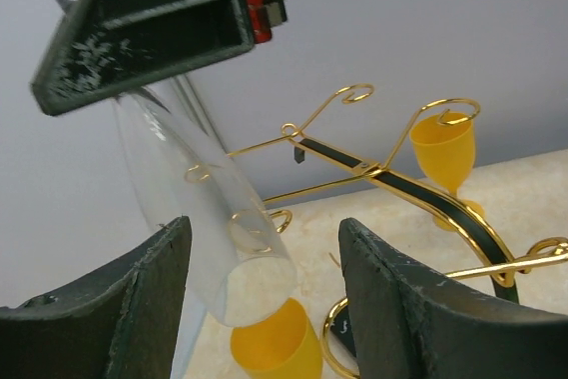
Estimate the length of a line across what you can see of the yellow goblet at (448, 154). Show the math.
Actual size ≈ 7.7 cm
Edge pixels: (415, 154), (474, 154)
Size in the image = 474 - 415 = 59 px
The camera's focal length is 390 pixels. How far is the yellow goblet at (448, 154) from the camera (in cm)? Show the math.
Depth = focal length * actual size / size in the image = 390 * 7.7 / 59 = 50.9 cm
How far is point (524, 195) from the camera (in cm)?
60.0
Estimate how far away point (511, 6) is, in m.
0.597
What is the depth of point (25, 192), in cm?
45.5
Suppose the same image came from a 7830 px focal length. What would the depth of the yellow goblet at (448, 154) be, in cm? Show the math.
Depth = focal length * actual size / size in the image = 7830 * 7.7 / 59 = 1021.9 cm
